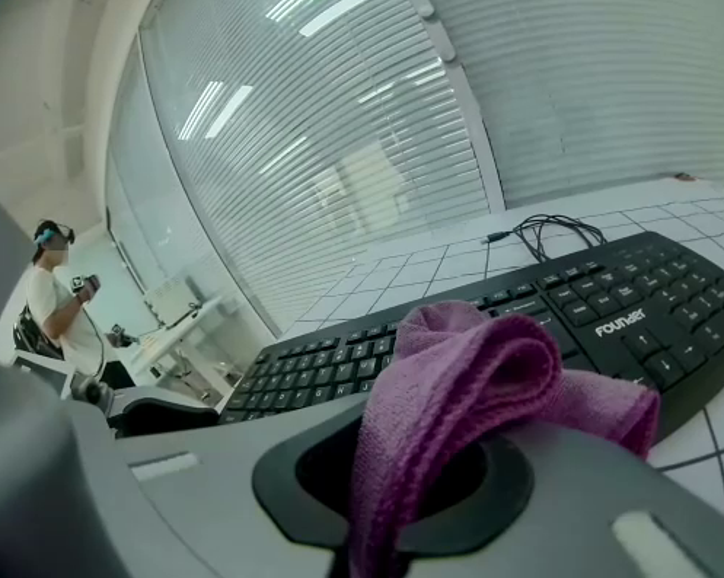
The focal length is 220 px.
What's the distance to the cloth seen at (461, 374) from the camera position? 6.3 cm.
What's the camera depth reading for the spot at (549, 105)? 25.8 cm.
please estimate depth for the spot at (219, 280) 113.0 cm.
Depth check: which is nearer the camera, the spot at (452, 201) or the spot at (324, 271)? The spot at (452, 201).
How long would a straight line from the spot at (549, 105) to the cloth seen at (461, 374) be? 55.0 cm.
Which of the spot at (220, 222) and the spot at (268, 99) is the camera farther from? The spot at (220, 222).
